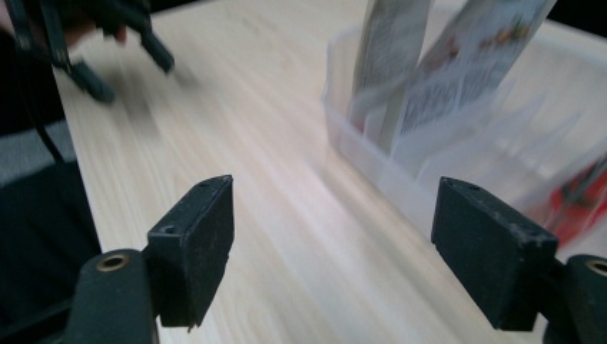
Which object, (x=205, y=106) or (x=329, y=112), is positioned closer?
(x=329, y=112)

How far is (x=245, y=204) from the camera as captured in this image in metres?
0.251

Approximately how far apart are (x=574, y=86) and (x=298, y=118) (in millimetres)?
221

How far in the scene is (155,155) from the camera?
0.292 metres

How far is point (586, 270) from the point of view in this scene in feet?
0.198

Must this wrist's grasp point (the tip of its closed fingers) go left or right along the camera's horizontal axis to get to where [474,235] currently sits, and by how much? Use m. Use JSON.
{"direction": "right", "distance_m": 0.035}

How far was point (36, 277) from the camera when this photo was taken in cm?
26.8

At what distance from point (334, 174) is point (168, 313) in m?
0.209

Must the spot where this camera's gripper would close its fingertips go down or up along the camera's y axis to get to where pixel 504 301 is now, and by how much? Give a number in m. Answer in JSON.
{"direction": "down", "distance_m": 0.023}

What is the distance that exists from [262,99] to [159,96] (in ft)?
0.394

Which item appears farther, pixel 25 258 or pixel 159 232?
pixel 25 258

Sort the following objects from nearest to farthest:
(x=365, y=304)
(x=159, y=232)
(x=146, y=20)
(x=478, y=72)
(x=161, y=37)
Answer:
(x=159, y=232), (x=365, y=304), (x=478, y=72), (x=146, y=20), (x=161, y=37)

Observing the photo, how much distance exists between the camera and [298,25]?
46.0 cm

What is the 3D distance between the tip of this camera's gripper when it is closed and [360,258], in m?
0.122

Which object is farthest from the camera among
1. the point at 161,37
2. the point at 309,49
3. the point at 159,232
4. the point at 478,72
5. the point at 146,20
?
the point at 161,37

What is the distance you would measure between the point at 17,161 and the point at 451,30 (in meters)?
1.525

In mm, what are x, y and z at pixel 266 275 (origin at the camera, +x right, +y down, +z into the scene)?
(-25, 71, 212)

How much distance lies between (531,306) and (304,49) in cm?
39.5

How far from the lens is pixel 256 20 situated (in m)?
0.473

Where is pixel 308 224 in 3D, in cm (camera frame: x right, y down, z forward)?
(0.4, 4.0, 23.7)

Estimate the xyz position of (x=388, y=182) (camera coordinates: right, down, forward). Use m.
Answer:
(0.061, 0.008, 0.221)

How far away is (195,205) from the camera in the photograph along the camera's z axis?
0.257 ft

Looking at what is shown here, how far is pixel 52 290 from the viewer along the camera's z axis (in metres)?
0.264

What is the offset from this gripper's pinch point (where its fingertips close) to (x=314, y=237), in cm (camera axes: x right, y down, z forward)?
(-0.1, 4.2, 11.8)

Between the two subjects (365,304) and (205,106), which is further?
(205,106)

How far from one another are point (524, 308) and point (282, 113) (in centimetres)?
28.1

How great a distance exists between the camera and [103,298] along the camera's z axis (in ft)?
0.175
